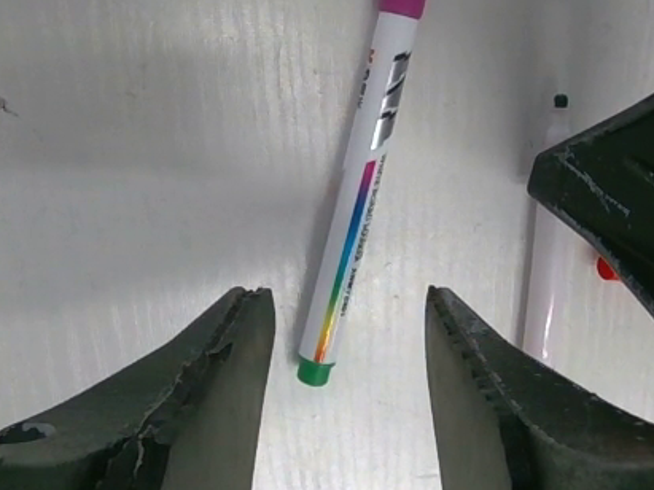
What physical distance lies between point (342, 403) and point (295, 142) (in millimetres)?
79

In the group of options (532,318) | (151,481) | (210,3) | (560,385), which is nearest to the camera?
(151,481)

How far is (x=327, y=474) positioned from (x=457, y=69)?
0.408ft

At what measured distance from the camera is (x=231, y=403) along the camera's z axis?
109mm

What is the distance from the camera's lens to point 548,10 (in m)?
0.180

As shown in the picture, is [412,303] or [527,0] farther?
[412,303]

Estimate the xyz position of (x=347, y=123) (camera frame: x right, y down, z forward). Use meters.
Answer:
(0.005, -0.031, 0.177)

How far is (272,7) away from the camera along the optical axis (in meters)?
0.163

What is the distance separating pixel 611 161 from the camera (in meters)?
0.160

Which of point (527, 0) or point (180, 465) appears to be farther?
point (527, 0)

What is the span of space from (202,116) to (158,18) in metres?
0.025

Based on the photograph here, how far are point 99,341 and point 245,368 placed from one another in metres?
0.071

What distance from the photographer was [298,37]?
0.167 meters

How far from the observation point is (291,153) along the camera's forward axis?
17.6 centimetres

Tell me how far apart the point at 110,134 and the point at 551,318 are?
0.139 m

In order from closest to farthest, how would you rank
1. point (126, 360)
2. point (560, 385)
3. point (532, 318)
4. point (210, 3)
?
1. point (560, 385)
2. point (210, 3)
3. point (126, 360)
4. point (532, 318)

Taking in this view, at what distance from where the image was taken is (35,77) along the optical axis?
156 millimetres

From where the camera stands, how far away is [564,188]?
0.176m

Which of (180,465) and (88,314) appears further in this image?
(88,314)

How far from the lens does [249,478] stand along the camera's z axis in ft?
0.426

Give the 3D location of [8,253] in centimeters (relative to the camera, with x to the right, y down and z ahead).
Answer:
(-7.6, 0.2, 16.7)

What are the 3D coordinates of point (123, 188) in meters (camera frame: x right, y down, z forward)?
(-0.049, -0.014, 0.168)

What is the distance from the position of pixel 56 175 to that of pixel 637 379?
190 mm
